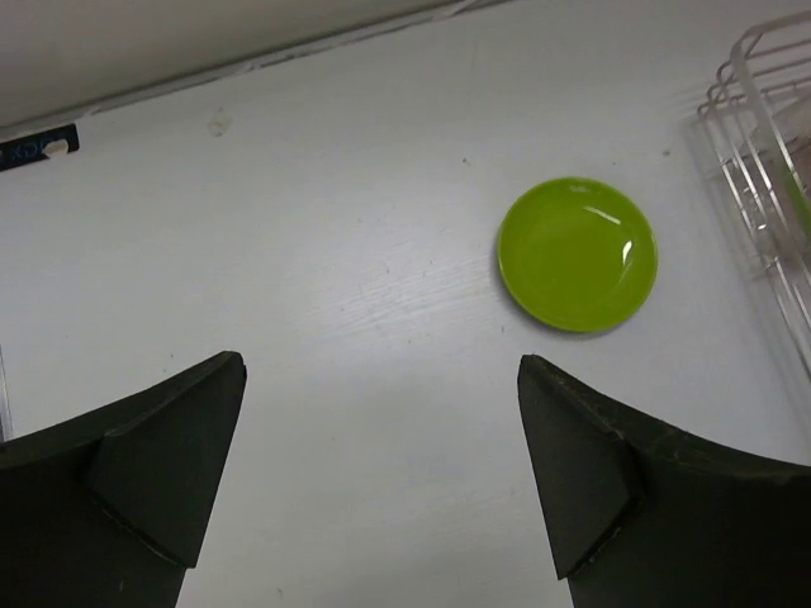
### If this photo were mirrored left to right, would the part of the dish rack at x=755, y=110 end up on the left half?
yes

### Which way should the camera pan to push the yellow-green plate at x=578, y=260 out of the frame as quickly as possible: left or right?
left

